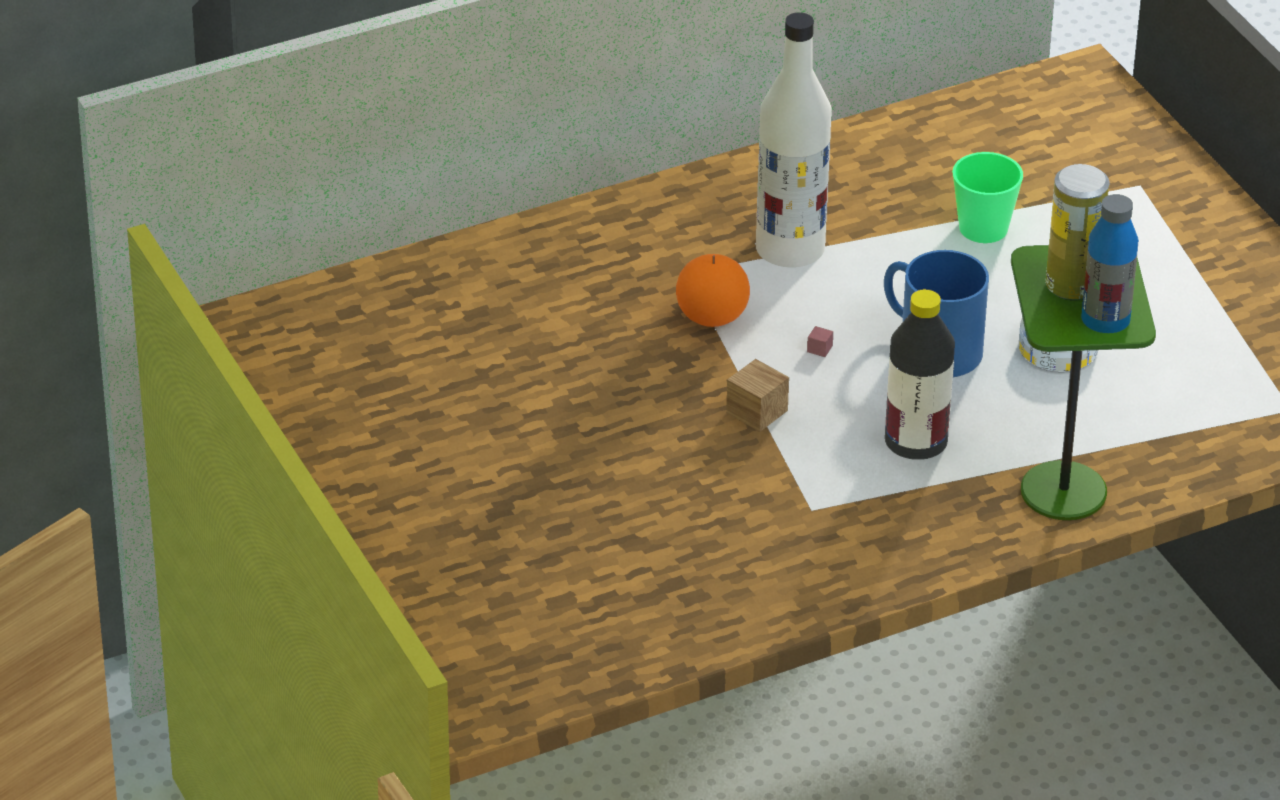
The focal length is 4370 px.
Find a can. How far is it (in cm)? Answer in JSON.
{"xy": [1073, 227], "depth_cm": 424.3}
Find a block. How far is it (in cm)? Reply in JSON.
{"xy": [757, 395], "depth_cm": 452.5}
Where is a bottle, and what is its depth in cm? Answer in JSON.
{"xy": [1111, 267], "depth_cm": 421.4}
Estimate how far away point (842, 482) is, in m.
4.492
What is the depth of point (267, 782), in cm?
473.2
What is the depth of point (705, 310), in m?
4.641
